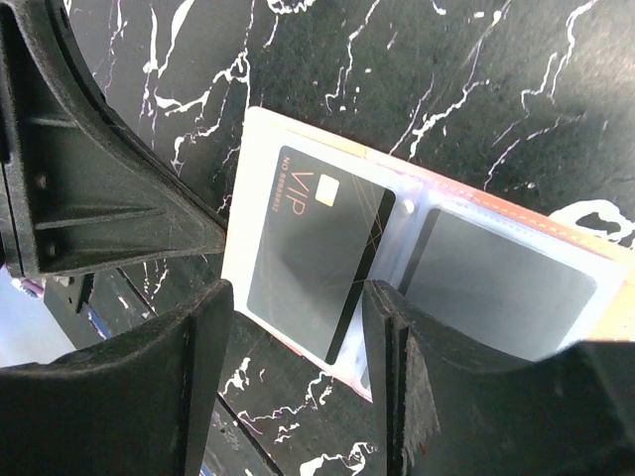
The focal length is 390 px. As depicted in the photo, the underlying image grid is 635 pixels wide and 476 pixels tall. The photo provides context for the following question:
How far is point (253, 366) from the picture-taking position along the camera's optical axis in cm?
21.9

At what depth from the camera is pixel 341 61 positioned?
5.82 inches

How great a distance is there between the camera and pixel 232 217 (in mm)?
188

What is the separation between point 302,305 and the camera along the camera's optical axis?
0.177 m

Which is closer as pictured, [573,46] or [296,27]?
[573,46]

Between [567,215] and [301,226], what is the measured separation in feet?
0.316

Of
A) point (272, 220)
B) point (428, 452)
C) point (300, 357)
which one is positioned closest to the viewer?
point (428, 452)

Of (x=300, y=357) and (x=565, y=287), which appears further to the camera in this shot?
(x=300, y=357)

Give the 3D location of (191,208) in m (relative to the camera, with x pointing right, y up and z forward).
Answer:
(-0.057, 0.015, 0.176)

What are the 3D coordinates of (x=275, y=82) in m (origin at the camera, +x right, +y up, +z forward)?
(-0.018, 0.068, 0.167)

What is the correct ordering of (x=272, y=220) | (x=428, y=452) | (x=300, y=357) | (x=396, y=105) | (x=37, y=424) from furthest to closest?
(x=300, y=357) > (x=272, y=220) > (x=396, y=105) > (x=428, y=452) > (x=37, y=424)

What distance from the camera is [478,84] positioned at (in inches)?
4.90

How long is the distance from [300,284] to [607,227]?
0.114 m

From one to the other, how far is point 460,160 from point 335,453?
0.517 ft

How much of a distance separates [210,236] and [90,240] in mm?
51

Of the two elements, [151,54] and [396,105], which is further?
[151,54]

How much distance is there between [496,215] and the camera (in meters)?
0.123

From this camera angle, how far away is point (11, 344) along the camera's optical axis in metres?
0.454

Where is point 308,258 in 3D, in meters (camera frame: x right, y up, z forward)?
(-0.004, -0.007, 0.168)

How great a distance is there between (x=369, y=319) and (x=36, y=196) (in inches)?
5.06

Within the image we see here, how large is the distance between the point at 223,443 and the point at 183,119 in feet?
0.678

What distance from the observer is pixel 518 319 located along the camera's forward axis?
0.414 feet

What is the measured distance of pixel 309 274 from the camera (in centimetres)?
17.0
